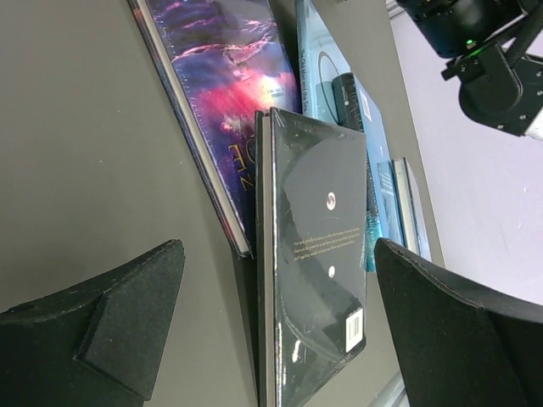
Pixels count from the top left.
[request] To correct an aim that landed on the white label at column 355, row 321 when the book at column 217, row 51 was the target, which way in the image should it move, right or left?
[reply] left
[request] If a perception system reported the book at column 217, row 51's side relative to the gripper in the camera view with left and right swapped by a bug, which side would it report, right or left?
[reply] right
